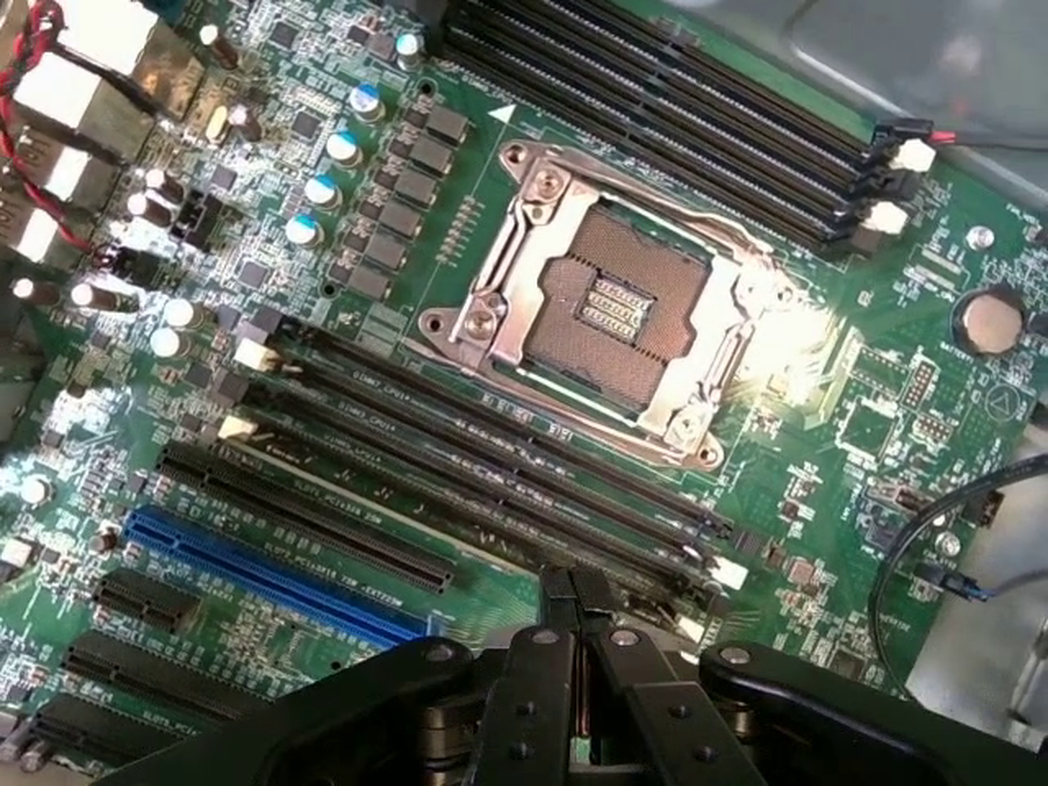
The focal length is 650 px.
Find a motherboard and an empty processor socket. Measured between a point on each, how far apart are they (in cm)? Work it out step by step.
Motherboard: at (819, 428), depth ≈ 20.6 cm
Empty processor socket: at (598, 320), depth ≈ 19.8 cm
Difference across the image ≈ 7.9 cm
Depth difference = 20.6 − 19.8 = 0.8 cm
Total distance = √(difference across the image² + depth difference²) = √(7.9² + 0.8²) = 7.9 cm
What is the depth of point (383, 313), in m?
0.192
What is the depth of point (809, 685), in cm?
9.3
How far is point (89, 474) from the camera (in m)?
0.186
